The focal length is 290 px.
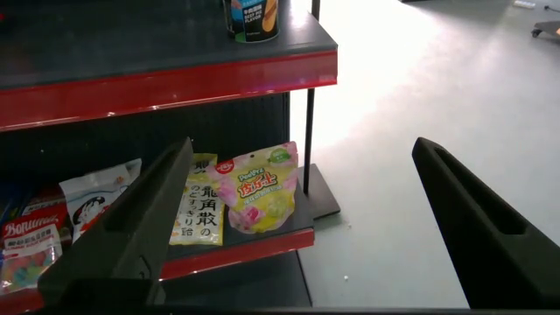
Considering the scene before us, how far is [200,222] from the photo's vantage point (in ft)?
2.08

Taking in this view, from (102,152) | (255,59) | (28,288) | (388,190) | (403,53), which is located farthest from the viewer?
(403,53)

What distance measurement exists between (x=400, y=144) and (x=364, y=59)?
2.943ft

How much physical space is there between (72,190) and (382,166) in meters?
1.36

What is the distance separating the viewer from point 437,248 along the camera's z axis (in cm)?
125.9

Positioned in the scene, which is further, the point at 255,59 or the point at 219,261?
the point at 219,261

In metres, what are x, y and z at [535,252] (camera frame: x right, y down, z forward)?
(0.064, 0.023, 0.072)

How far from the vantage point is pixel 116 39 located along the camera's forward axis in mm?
364

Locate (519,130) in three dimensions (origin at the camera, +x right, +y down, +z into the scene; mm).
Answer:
(1461, -176, 1764)

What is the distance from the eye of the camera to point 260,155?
0.53 m

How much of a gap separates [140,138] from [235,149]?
0.25m

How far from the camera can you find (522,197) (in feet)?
4.74

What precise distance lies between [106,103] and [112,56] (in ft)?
0.22

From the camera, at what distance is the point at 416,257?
123.4 centimetres

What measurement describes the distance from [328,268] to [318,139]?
736mm

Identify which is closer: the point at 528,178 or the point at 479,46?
the point at 528,178

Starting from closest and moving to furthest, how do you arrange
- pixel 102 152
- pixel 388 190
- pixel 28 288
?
pixel 28 288 → pixel 102 152 → pixel 388 190

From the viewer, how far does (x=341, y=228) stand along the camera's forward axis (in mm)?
1310

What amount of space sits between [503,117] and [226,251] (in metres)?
2.02

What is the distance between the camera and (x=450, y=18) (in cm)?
272.9

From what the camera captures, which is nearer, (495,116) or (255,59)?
(255,59)

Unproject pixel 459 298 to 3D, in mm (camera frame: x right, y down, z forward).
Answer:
(697, 544, 1123)

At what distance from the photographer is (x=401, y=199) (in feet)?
4.65
